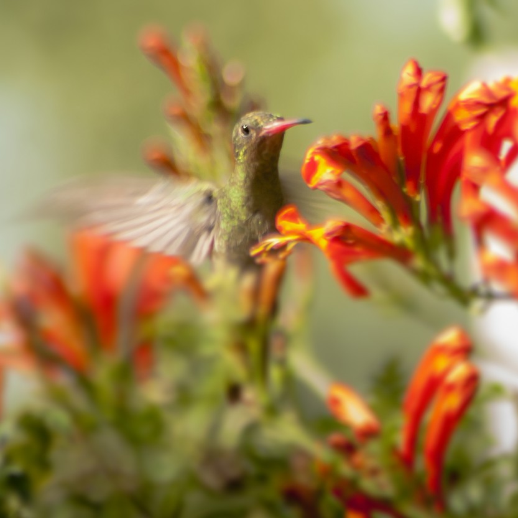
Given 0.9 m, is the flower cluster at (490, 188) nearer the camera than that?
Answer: Yes
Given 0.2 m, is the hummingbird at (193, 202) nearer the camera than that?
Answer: No
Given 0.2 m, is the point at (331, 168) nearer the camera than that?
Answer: No
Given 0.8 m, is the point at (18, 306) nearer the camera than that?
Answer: Yes
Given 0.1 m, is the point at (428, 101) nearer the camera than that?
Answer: No
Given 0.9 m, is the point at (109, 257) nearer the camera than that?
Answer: Yes
